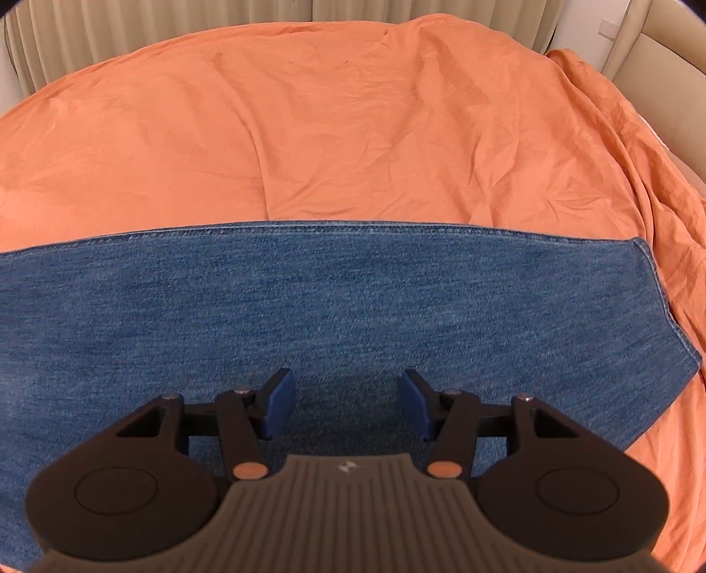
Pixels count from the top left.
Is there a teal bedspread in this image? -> no
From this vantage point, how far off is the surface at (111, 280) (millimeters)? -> around 174mm
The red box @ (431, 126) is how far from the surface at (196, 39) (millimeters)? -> not in the image
